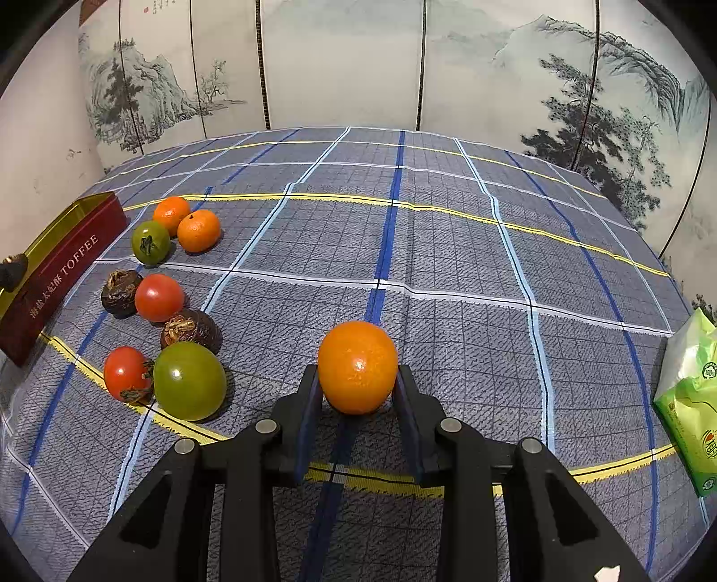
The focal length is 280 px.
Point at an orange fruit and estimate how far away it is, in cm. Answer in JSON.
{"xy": [357, 354], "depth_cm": 10.1}
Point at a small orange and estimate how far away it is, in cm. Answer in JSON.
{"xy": [173, 209], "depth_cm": 20.1}
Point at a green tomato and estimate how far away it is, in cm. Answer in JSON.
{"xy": [190, 378], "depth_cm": 9.6}
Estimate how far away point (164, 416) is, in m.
0.110
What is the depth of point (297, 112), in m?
0.721
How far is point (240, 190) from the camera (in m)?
0.274
